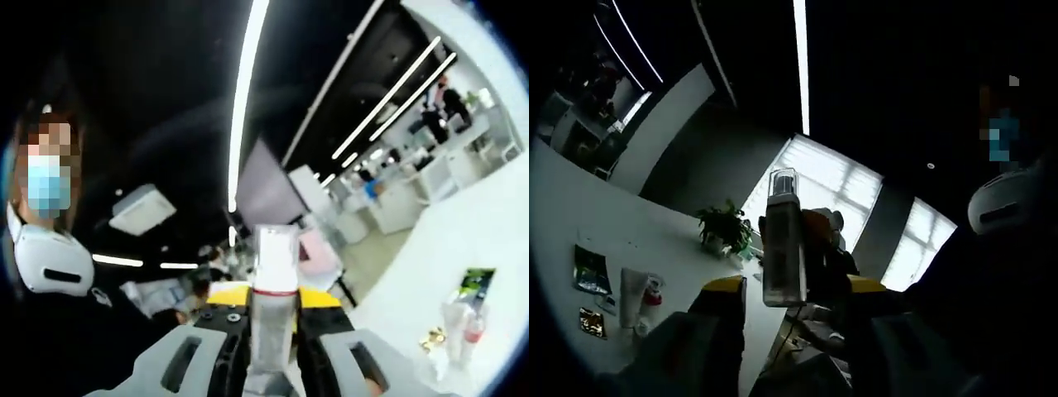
Question: What is the distance between the camera and the point at [677, 215] in centimeters?
Answer: 114.5 cm.

Question: Is it the case that the point at [740, 129] is closer to the camera than the point at [777, 290]?
Answer: Nope.

Question: Compared to the point at [687, 233], how much farther from the lens is the point at [896, 244] in centimeters?
Answer: 127.8 cm.

Question: So how far away from us is the point at [846, 157] in this picture in centimeters?
Answer: 279.2 cm.

